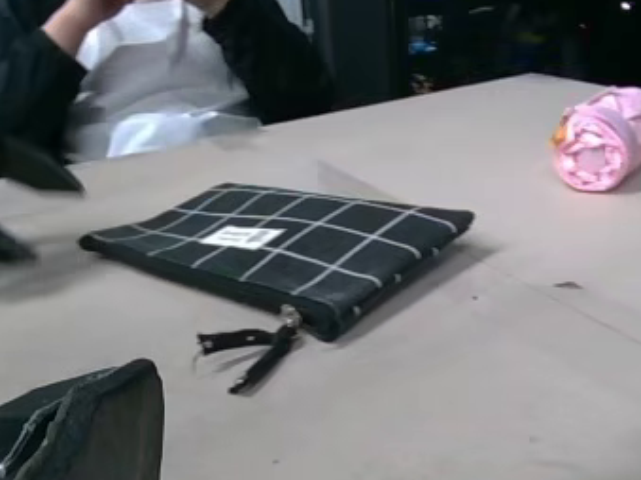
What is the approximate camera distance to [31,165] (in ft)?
1.541

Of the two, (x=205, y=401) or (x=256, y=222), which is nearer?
(x=205, y=401)

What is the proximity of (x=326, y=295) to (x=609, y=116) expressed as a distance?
10.42 inches

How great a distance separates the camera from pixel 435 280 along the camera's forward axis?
401 mm

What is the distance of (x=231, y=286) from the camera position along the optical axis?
0.388 m

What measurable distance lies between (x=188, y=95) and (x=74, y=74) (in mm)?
179

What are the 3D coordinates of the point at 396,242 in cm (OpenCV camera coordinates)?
(4.0, 0.2, 39.2)

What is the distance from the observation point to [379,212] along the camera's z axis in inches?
16.95

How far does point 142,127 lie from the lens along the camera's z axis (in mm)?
950

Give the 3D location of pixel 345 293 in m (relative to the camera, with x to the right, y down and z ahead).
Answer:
(0.012, 0.026, 0.349)

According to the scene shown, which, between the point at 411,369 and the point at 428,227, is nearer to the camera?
the point at 411,369

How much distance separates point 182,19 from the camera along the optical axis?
3.211 feet

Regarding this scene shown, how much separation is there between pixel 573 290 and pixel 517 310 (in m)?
0.037

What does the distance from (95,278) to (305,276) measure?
14.4cm

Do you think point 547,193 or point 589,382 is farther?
point 547,193

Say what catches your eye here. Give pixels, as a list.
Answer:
- person (150, 0)

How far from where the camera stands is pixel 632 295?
36.5cm

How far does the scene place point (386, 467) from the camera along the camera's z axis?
259 millimetres
